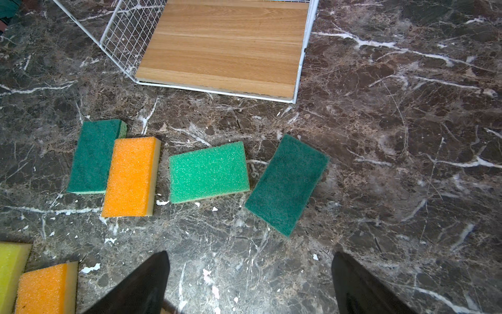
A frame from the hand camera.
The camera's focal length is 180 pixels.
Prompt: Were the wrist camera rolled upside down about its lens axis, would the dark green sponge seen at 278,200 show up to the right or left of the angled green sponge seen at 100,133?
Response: left

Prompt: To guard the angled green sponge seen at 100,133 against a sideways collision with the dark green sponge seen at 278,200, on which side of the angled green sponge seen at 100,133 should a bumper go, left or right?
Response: right

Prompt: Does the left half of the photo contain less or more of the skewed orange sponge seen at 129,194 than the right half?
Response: more

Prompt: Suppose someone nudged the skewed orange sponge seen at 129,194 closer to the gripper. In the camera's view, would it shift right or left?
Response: right

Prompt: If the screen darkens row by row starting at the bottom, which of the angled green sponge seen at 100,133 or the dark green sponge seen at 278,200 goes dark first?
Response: the dark green sponge

